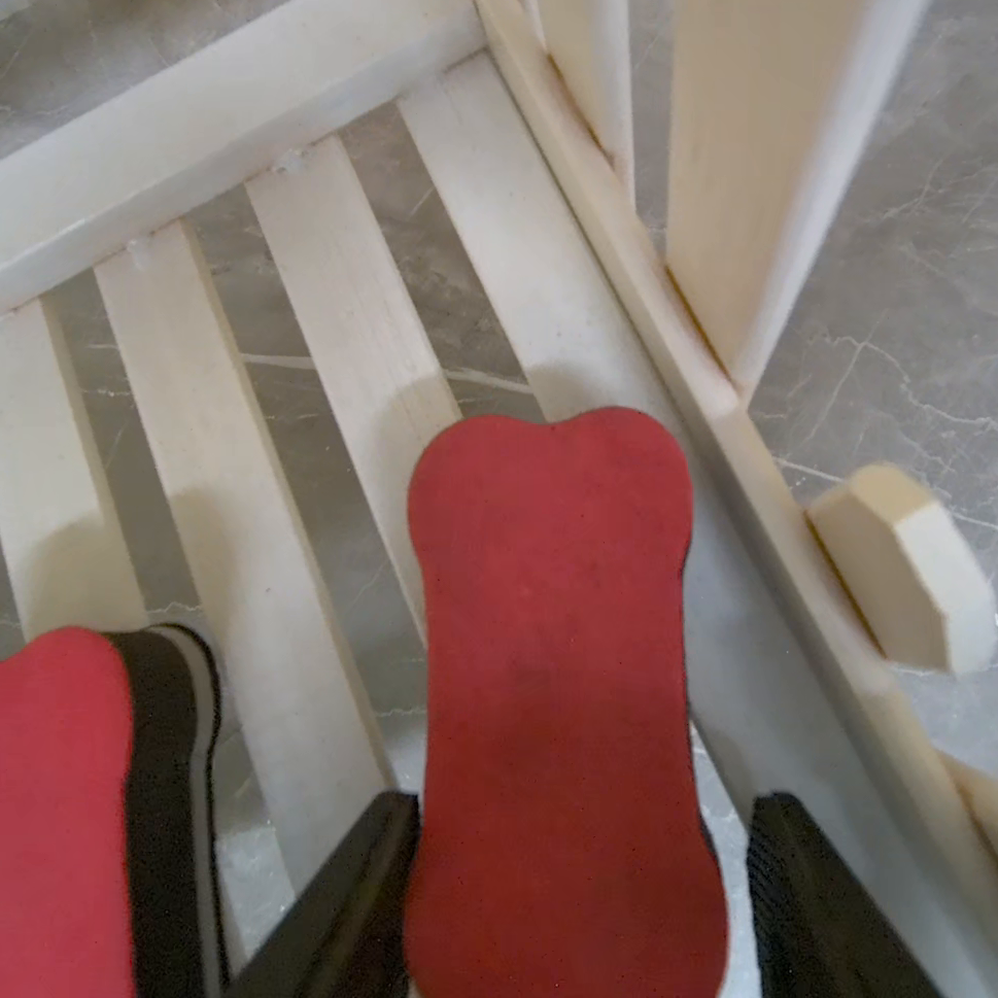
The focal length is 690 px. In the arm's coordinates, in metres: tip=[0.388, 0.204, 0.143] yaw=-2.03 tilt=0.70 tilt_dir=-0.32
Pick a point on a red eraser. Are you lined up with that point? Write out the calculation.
Red eraser: pixel (566, 918)
Going straight down, the gripper lands at: (575, 833)
Gap right in the picture ≈ 0.001 m
Gap up in the picture ≈ -0.004 m
Picture right, in the arm's axes = (cos(yaw), sin(yaw)) = (cos(-2.03), sin(-2.03)) = (-0.443, -0.896)
Picture up, in the arm's axes = (-sin(yaw), cos(yaw)) = (0.896, -0.443)
Move = gap right × picture right + gap up × picture up = 0.001 × (-0.443, -0.896) + (-0.004) × (0.896, -0.443) = (-0.004, 0.001) m
Target = tip + move = (0.388, 0.204) + (-0.004, 0.001) = (0.384, 0.205) m
Distance to move = √((-0.004)² + 0.001²) = 0.004 m
Lined up (within 0.02 m)? 0.004 < 0.02, so yes
